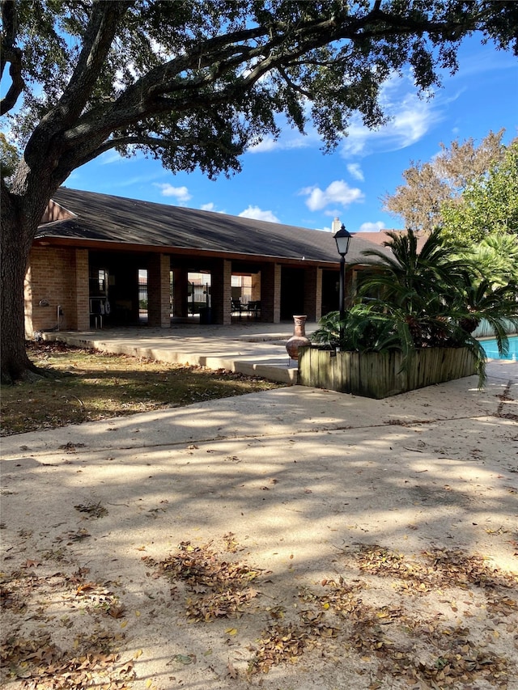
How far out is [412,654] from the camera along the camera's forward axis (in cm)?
183

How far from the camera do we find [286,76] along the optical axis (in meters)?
9.50

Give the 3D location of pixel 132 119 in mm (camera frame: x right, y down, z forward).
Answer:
(-1975, -3522, 7035)

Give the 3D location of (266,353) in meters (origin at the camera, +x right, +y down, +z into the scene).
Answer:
(0.17, 0.19, 9.87)

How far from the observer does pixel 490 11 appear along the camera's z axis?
686cm

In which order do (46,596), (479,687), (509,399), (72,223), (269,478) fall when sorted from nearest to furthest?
(479,687) → (46,596) → (269,478) → (509,399) → (72,223)

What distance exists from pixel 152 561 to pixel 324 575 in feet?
3.04

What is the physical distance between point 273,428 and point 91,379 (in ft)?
11.8

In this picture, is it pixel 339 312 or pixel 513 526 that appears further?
pixel 339 312

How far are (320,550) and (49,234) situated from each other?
36.1ft

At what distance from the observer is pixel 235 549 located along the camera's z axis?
2590 mm

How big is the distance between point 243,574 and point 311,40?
8229 millimetres

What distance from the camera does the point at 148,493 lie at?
3.30 metres

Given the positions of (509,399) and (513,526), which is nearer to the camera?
(513,526)

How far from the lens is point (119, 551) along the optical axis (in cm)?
255

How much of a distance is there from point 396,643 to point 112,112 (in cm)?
768

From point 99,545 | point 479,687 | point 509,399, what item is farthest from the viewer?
point 509,399

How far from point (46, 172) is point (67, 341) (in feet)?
18.9

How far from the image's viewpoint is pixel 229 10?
297 inches

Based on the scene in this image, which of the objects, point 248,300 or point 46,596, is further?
point 248,300

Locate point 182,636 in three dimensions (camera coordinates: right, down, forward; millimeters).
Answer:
(-326, 1241, 1922)

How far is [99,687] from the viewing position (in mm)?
1650

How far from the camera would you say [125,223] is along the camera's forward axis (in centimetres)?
1447
